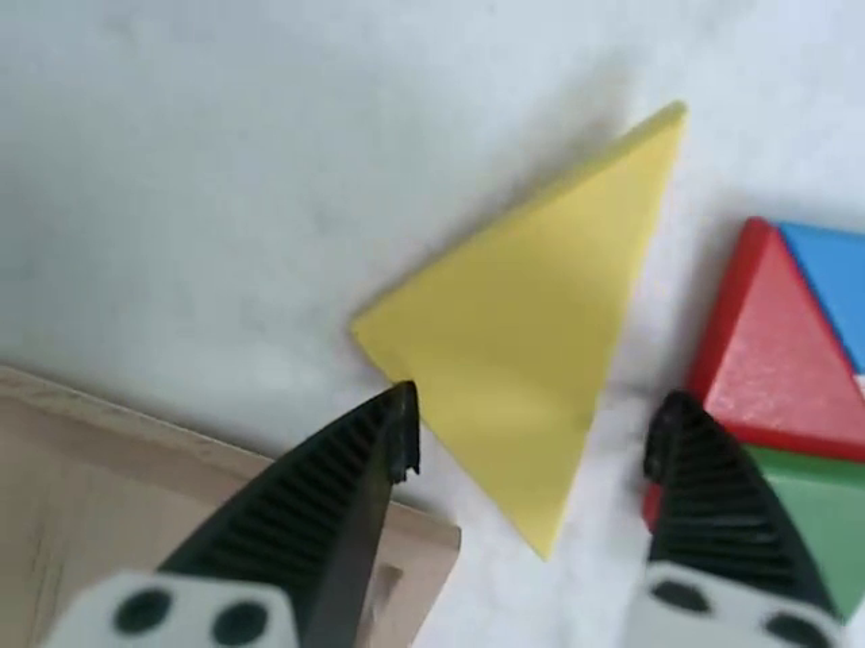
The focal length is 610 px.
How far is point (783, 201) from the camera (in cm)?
12.5
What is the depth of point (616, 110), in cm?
12.0
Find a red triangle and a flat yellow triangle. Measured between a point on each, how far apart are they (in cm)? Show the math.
Red triangle: pixel (779, 339), depth ≈ 12.3 cm
Flat yellow triangle: pixel (527, 297), depth ≈ 12.6 cm
Difference across the image ≈ 5.0 cm
Depth difference = 12.6 − 12.3 = 0.3 cm
Straight-line distance = √(difference across the image² + depth difference²) = √(5.0² + 0.3²) = 5.0 cm
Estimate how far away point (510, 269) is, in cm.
12.4
